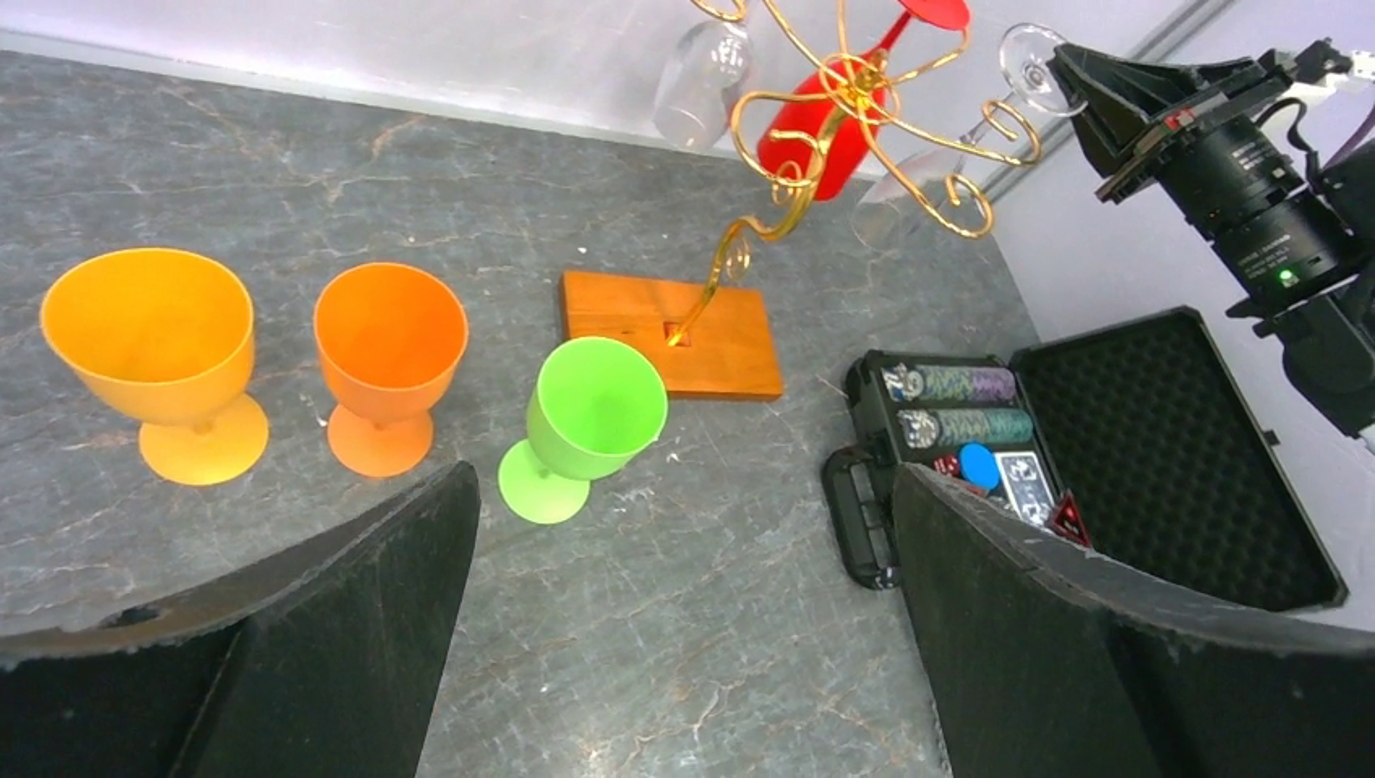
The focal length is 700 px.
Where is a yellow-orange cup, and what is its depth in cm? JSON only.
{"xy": [145, 316], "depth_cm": 39.3}
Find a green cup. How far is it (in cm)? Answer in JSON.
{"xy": [599, 404], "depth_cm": 49.1}
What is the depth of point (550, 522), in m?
0.561
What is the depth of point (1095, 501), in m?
0.753
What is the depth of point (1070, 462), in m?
0.772
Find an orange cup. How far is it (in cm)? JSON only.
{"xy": [388, 312], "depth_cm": 44.3}
